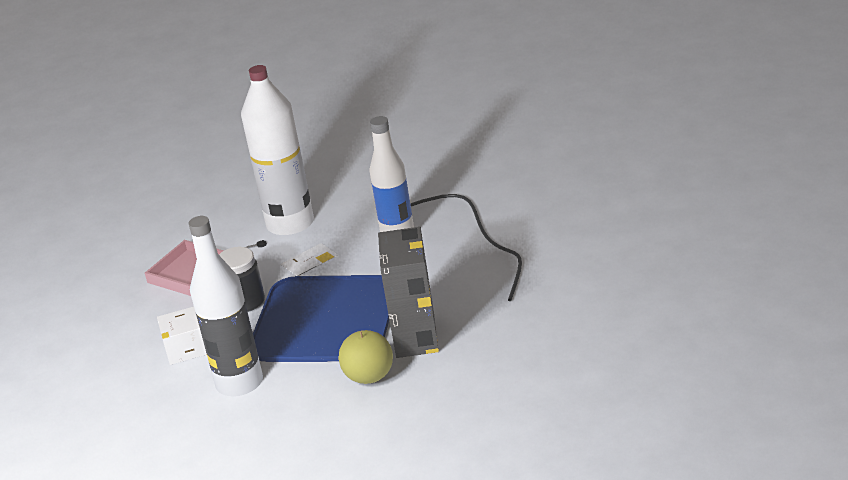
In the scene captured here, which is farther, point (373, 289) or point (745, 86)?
point (745, 86)

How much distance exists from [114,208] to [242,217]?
266 millimetres

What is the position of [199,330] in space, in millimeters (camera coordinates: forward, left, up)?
(2395, 357, -144)

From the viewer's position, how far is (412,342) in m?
2.337

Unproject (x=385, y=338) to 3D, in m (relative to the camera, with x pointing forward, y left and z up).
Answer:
(2.308, 0.059, -0.151)

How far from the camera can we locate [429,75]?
3.118 meters

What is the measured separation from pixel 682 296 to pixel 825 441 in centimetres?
39.2

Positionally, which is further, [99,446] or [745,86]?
[745,86]

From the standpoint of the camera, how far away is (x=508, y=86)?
3.035m

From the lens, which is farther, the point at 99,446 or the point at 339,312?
the point at 339,312

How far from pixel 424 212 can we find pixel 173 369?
0.555 m

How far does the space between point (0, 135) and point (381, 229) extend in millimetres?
986

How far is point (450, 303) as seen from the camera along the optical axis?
245.4 centimetres

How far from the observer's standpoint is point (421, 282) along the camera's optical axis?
2.275m

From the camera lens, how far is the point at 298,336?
2.428 meters

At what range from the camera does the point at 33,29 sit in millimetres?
3566

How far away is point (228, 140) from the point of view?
299.9cm
